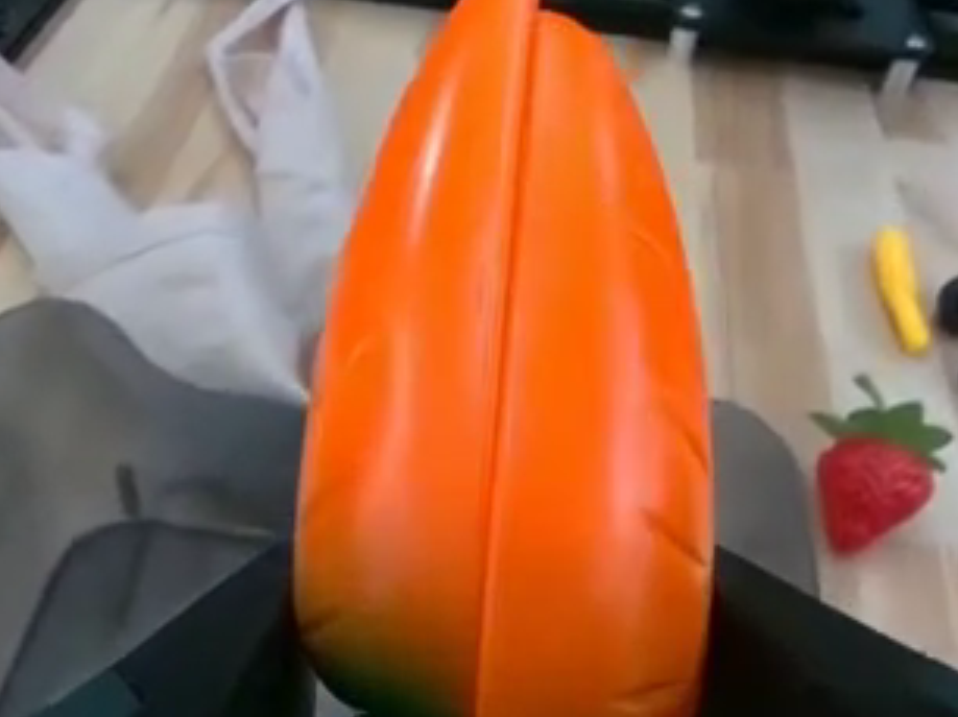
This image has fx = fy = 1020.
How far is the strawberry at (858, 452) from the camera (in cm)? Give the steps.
Real size ≈ 3.9 cm
Edges: (825, 414), (913, 516)
Size in the image = √((913 − 825)² + (516 − 414)²) = 135 px
Depth = focal length × real size / size in the image = 1020 × 3.9 / 135 = 29.5 cm
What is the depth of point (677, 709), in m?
0.083
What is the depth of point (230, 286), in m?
0.289
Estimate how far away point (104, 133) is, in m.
0.397
